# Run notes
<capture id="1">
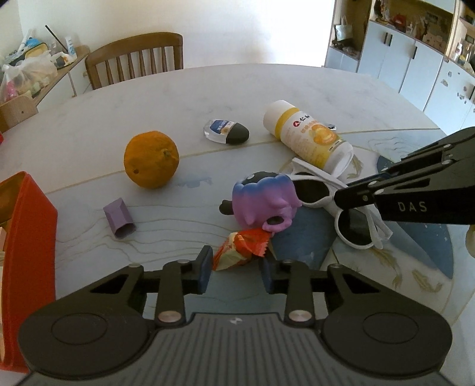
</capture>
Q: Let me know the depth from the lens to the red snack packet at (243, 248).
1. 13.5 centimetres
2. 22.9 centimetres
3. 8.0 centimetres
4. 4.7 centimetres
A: 1
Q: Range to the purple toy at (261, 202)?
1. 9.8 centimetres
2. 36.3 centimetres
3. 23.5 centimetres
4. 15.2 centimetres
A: 4
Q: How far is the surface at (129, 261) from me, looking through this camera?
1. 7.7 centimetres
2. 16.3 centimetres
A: 2
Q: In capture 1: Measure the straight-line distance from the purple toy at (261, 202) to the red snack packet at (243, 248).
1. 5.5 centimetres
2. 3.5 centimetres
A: 2
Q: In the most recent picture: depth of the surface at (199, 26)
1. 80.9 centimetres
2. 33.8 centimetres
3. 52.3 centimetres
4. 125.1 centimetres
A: 1
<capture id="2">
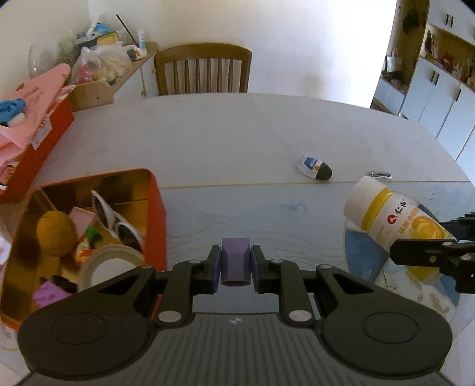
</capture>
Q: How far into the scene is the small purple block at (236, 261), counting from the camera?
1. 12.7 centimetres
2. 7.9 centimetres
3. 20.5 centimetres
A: 1
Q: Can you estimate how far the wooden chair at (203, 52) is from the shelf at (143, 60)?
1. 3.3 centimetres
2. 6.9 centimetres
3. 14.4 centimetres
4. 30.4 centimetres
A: 4
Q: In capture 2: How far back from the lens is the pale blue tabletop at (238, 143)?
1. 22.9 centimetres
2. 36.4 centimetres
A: 2
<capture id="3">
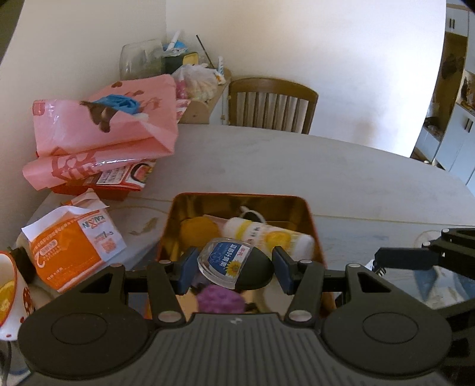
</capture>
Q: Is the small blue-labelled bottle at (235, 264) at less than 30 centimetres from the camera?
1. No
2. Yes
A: 2
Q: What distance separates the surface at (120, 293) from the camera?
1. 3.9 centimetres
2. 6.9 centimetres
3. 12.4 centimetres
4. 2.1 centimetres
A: 2
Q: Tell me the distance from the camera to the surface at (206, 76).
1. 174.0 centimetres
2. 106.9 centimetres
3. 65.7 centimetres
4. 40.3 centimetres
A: 3
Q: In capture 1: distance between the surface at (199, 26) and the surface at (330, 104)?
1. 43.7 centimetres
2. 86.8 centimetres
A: 2
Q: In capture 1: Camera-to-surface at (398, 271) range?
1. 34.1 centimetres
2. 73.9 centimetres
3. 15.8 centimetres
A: 3
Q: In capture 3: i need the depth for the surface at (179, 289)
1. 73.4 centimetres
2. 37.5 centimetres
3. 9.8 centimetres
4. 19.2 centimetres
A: 3
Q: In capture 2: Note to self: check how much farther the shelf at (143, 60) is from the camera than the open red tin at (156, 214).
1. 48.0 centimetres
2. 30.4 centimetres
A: 1
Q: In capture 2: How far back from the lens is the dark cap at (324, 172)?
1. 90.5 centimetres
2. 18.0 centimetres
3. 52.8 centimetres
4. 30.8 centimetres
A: 4
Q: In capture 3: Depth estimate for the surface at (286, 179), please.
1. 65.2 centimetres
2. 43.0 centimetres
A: 2
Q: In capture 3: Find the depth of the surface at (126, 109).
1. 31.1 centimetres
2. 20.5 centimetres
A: 1
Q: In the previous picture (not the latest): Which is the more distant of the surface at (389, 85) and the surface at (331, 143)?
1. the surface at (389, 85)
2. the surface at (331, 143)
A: 1
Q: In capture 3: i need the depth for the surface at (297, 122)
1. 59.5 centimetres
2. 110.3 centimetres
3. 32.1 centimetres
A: 2
